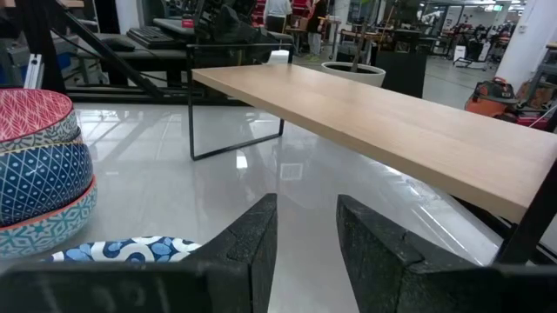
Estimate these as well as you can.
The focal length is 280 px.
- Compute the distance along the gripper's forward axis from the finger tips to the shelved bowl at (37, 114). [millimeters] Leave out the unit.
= 169
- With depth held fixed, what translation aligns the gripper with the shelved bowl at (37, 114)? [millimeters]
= 241 to the left / 1 up
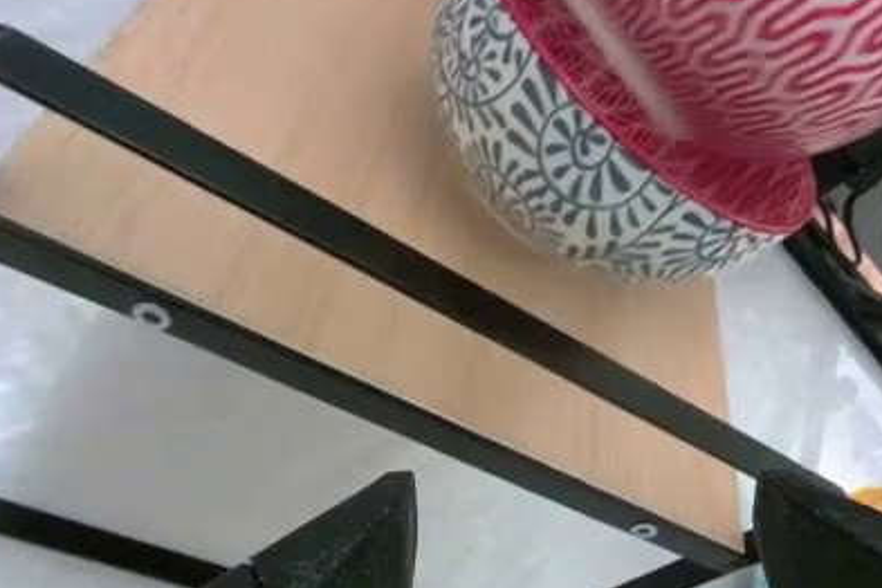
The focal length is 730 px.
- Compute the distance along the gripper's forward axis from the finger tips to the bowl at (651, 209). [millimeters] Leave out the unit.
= 67
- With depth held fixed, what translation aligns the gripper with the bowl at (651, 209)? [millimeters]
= 18 to the right / 35 up
